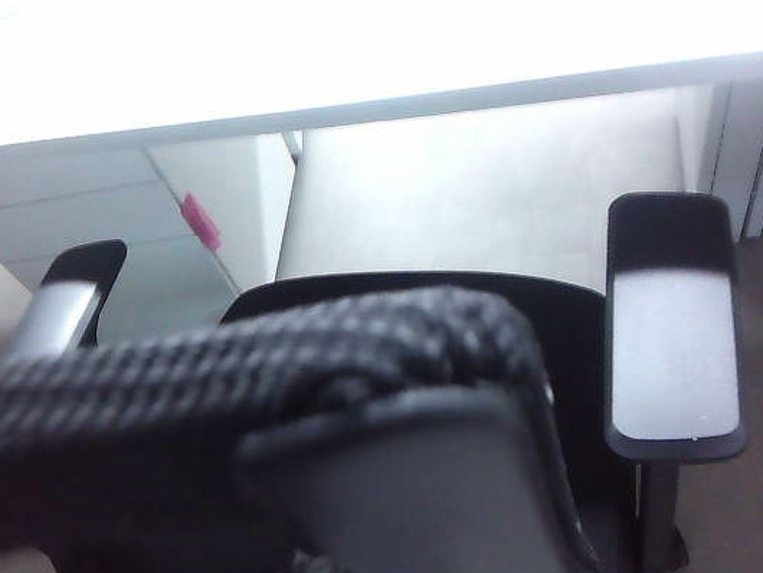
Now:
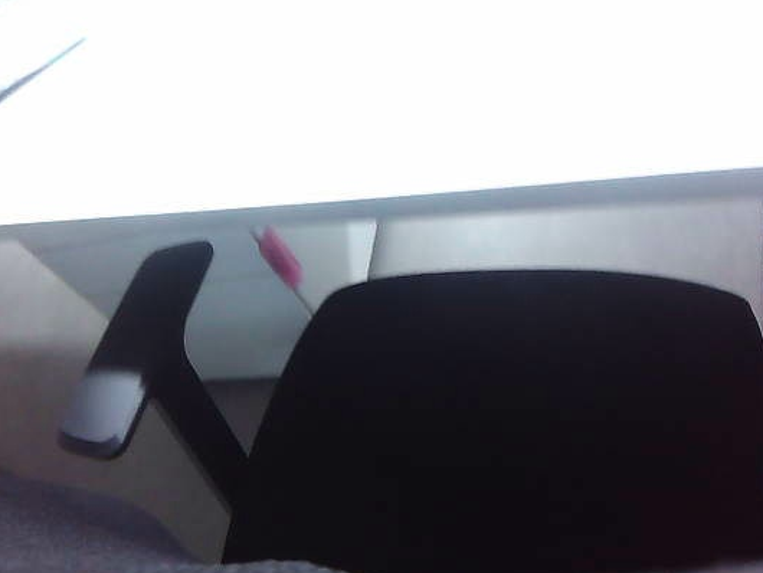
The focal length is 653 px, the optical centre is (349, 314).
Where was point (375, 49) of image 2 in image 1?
[291, 8]
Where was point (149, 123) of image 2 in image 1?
[93, 67]
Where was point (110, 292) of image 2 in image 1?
[34, 258]
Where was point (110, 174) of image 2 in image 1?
[60, 107]
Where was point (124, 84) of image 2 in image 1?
[66, 39]
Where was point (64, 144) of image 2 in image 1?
[11, 87]
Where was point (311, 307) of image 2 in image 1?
[230, 271]
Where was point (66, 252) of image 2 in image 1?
out of view
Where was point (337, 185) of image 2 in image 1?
[264, 104]
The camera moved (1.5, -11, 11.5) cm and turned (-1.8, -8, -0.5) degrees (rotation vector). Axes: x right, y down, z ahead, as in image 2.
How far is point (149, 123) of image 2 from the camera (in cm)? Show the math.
Same point in image 1: (93, 67)
Lens distortion: small
Without the rotation = (93, 67) rotated by (1.8, 8, 0.5) degrees = (193, 53)
Disparity in y = 53 - 123 = -70 px
Pixels from centre = 53 - 314 = -261 px
Depth = (focal length · move down - pixels from centre · move ahead) / disparity = (653 · (-11) - (-261) · 11.5) / (-70) = (-7183 - (-3001.5)) / (-70) = -4181.5 / (-70) = 59.7 cm
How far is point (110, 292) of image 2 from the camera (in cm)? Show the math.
Same point in image 1: (34, 258)
Lens distortion: small
Without the rotation = (34, 258) rotated by (1.8, 8, 0.5) degrees = (140, 239)
Disparity in y = 239 - 292 = -53 px
Pixels from centre = 239 - 314 = -75 px
Depth = (focal length · move down - pixels from centre · move ahead) / disparity = (653 · (-11) - (-75) · 11.5) / (-53) = (-7183 - (-862.5)) / (-53) = -6320.5 / (-53) = 119.3 cm
